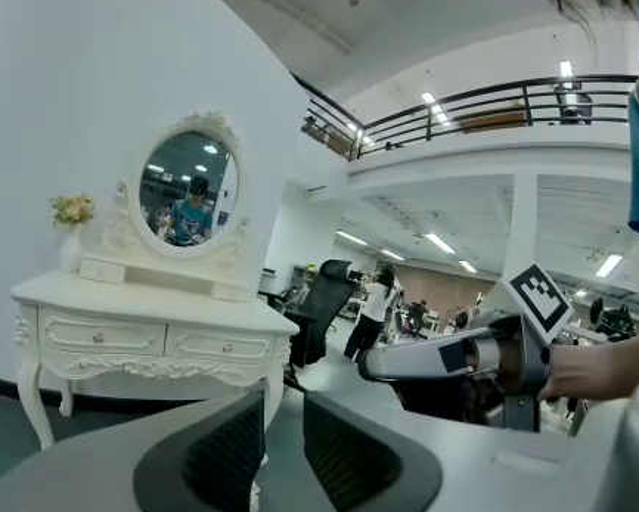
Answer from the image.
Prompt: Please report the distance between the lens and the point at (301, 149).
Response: Its depth is about 292 cm.

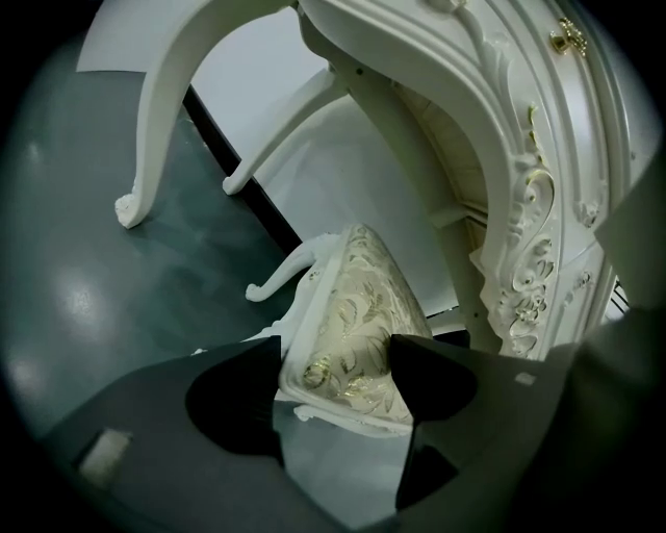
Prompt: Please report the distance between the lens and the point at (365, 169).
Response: Its depth is about 43 cm.

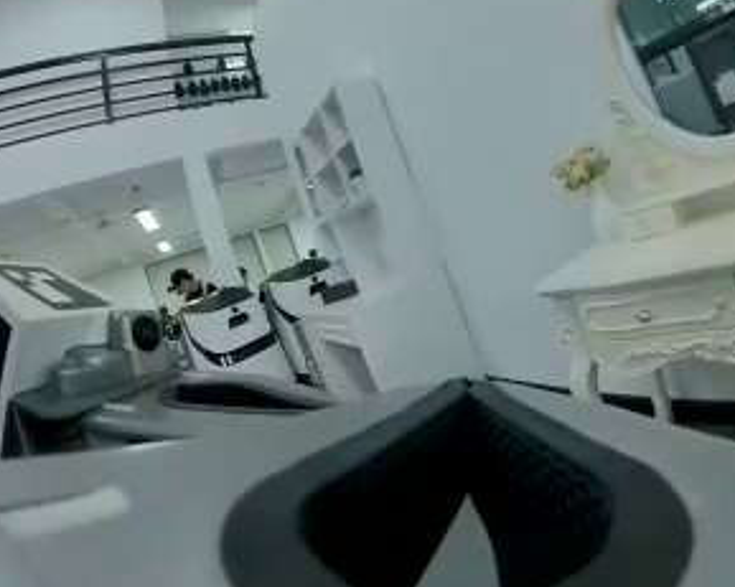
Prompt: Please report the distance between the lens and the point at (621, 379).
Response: Its depth is about 129 cm.

